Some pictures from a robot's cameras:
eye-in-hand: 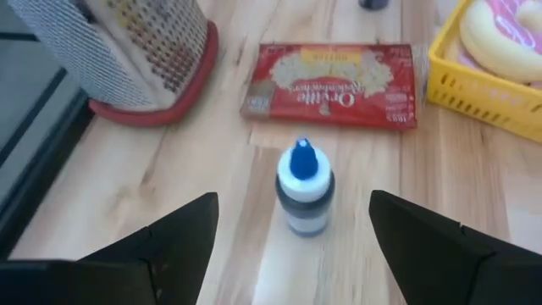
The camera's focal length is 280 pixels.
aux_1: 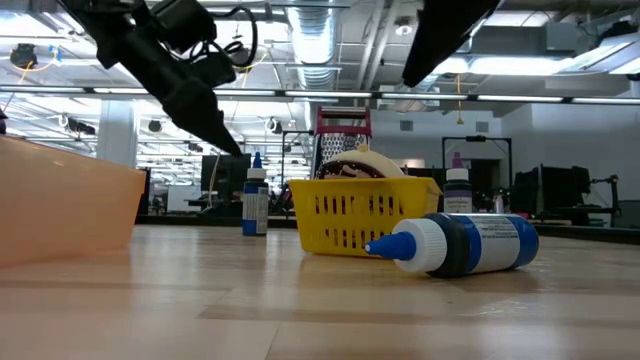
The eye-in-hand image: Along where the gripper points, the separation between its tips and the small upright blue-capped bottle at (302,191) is 2.7 cm.
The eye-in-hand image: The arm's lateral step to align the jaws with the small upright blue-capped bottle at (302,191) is 0.5 cm to the right.
